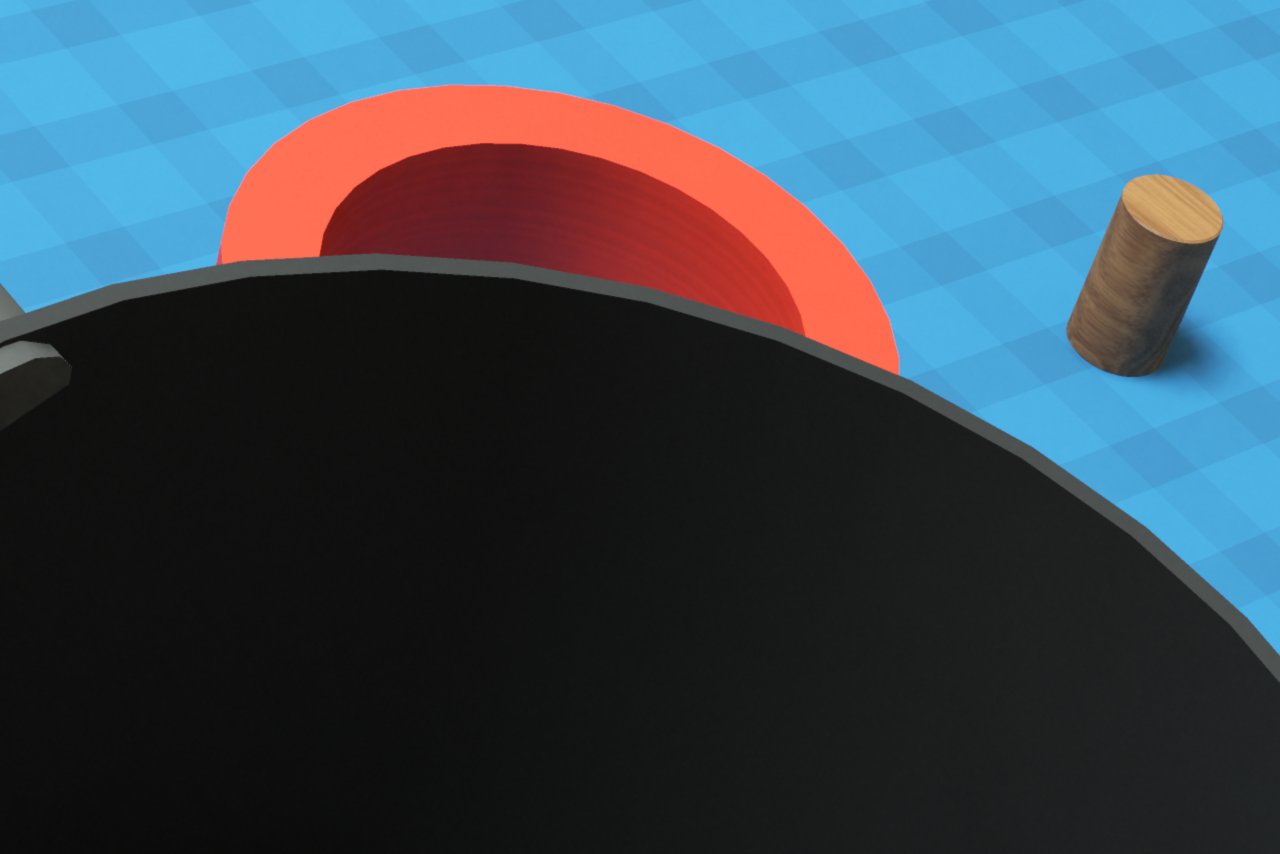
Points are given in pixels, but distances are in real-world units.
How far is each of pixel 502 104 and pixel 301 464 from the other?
0.463 ft

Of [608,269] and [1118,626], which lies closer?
[1118,626]

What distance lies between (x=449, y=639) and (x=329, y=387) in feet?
0.16

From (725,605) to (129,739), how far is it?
0.08 meters

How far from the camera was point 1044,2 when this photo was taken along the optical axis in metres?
0.77

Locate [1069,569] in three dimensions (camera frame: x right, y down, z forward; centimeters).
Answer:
(5.3, 1.8, 47.7)

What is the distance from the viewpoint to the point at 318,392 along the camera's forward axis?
1.580 ft

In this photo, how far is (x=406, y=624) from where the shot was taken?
513mm

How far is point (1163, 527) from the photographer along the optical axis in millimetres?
656

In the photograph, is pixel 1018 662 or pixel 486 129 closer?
pixel 1018 662

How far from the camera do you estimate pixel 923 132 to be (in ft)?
2.38

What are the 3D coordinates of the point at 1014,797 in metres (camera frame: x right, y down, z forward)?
(0.048, 0.048, 0.497)

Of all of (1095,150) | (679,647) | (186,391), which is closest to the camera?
(186,391)

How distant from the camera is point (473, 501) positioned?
0.50 m

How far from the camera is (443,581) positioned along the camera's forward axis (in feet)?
1.67

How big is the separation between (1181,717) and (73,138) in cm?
26.4

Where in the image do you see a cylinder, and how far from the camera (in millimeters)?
(1144, 275), 669 millimeters

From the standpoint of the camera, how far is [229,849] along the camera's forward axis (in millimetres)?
536
